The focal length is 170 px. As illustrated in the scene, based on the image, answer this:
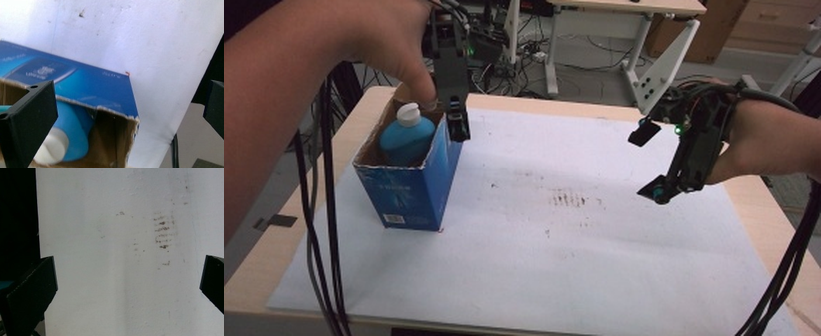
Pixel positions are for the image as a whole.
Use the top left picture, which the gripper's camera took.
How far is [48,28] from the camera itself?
302mm

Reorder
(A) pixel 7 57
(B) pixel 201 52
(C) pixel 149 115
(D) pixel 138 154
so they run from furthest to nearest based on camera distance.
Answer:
(D) pixel 138 154
(C) pixel 149 115
(B) pixel 201 52
(A) pixel 7 57

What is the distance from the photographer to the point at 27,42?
0.310m

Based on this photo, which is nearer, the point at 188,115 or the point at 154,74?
the point at 154,74

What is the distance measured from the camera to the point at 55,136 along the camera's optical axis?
0.146m

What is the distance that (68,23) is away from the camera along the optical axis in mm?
300

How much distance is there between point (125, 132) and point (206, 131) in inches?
41.37

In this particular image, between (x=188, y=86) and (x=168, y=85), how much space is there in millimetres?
43

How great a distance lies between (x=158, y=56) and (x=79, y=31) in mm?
153

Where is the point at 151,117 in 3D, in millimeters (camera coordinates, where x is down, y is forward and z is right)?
(72, 355, 84)

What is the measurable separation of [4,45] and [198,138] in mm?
1168

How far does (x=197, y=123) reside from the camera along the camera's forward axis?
41.03 inches

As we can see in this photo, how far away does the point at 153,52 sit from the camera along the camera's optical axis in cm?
31.4

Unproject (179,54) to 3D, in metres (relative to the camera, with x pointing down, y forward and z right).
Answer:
(-0.055, 0.315, 0.129)

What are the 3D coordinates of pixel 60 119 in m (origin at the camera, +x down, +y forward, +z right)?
(0.034, 0.161, -0.050)

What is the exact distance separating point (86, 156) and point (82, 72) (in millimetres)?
123

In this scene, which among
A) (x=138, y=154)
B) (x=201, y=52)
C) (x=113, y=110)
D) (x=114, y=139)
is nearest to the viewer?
(x=113, y=110)

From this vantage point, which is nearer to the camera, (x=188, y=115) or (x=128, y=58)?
(x=128, y=58)

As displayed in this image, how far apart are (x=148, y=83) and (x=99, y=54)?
11.1 centimetres

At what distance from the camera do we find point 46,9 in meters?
0.293

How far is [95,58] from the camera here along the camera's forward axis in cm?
31.8

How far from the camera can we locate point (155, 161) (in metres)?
0.388

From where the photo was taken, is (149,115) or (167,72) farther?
(149,115)
